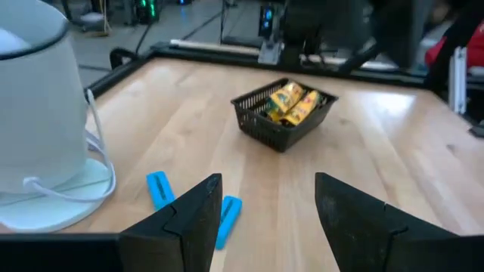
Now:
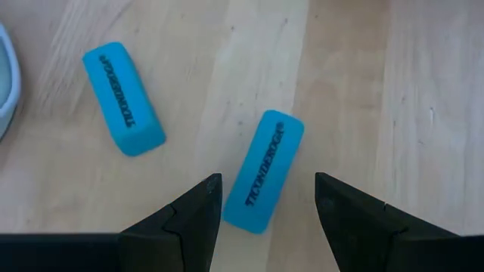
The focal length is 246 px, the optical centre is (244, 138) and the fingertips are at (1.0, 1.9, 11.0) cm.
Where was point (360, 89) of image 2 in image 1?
[267, 192]
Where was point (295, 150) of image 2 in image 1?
[238, 210]
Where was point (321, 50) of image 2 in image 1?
[250, 177]
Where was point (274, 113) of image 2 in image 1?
[228, 195]
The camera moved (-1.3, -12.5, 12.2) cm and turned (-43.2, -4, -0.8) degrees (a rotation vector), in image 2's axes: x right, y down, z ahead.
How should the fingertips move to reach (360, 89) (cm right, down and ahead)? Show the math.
Same point in image 1: (267, 192)
Lens distortion: small
Without the rotation = (267, 192) rotated by (43.2, 4, 0.8) degrees = (290, -9)
Disparity in y = -9 - 89 = -98 px
Pixels from centre = -9 - 138 = -147 px
Depth = (focal length * move down - pixels from centre * move ahead) / disparity = (246 * (-12.5) - (-147) * 12.2) / (-98) = (-3075 - (-1793.4)) / (-98) = -1281.6 / (-98) = 13.1 cm
Right of the camera = (x - centre x) * depth / focal length = (360 - 244) * 13.1 / 246 = 6.2 cm
Down from the camera = (y - centre y) * depth / focal length = (89 - 138) * 13.1 / 246 = -2.6 cm
Offset = (right, down, depth) - fingertips = (6.2, -2.6, 13.1) - (1.0, 1.9, 11.0) = (5.2, -4.5, 2.1) cm
Would the fingertips close on that exact spot? no
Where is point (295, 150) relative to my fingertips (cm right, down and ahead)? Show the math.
Same point in image 1: (238, 210)
Lens distortion: small
Without the rotation = (238, 210) rotated by (43.2, 4, 0.8) degrees = (257, 13)
Disparity in y = 13 - 150 = -137 px
Pixels from centre = 13 - 138 = -125 px
Depth = (focal length * move down - pixels from centre * move ahead) / disparity = (246 * (-12.5) - (-125) * 12.2) / (-137) = (-3075 - (-1525)) / (-137) = -1550 / (-137) = 11.3 cm
Right of the camera = (x - centre x) * depth / focal length = (295 - 244) * 11.3 / 246 = 2.3 cm
Down from the camera = (y - centre y) * depth / focal length = (150 - 138) * 11.3 / 246 = 0.6 cm
Offset = (right, down, depth) - fingertips = (2.3, 0.6, 11.3) - (1.0, 1.9, 11.0) = (1.3, -1.3, 0.3) cm
Would the fingertips close on that exact spot? maybe
